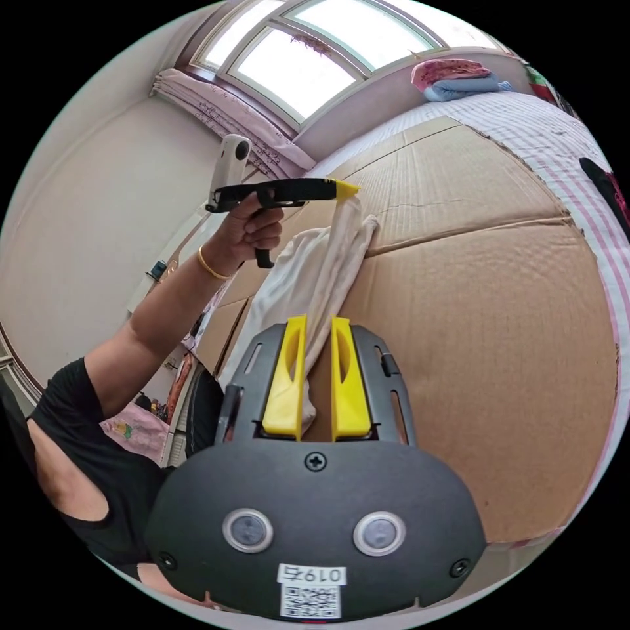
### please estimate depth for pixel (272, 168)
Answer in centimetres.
around 313.4 cm

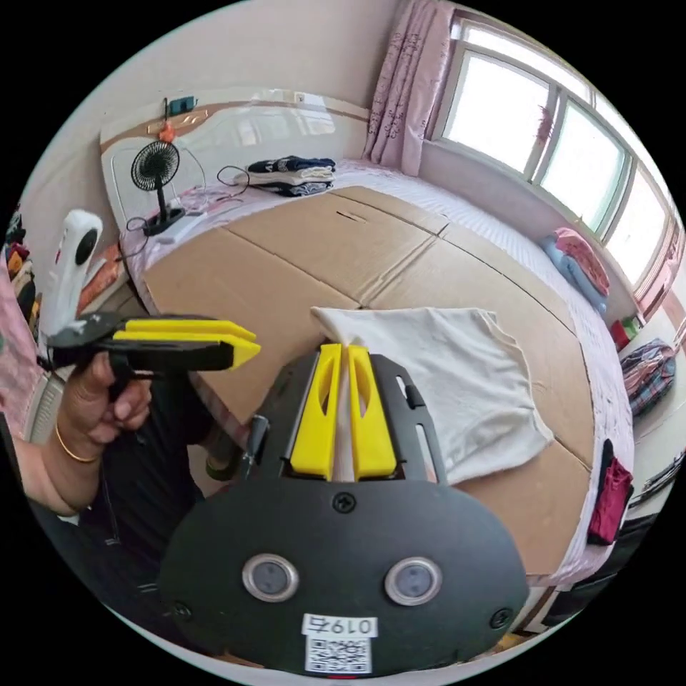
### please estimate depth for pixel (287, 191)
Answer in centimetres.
around 36.4 cm

